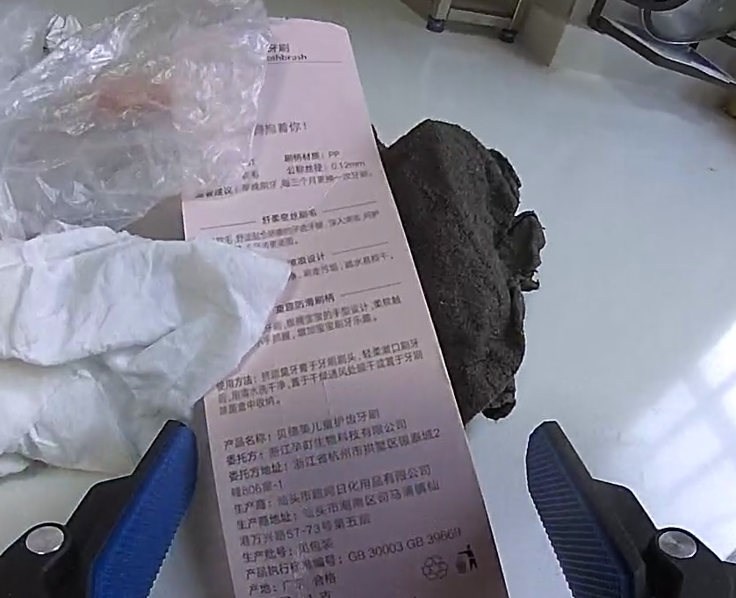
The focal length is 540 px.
Need depth of the crumpled white tissue at pixel (53, 356) from the camera.
A: 17.1 in
B: 8.2 in
C: 3.9 in
-> C
which one is more distant the pink toothbrush package card at pixel (342, 374) or pixel (698, 199)
A: pixel (698, 199)
B: the pink toothbrush package card at pixel (342, 374)
-> A
pixel (228, 119) or pixel (119, 299) nearer to camera
A: pixel (228, 119)
B: pixel (119, 299)
-> B
Let me know the depth of the dark cloth at pixel (465, 269).
A: 5.2 in
B: 2.9 in
-> A
Please report the distance between the lens and pixel (102, 532).
A: 1.4 in
B: 2.0 in
C: 2.9 in
-> C
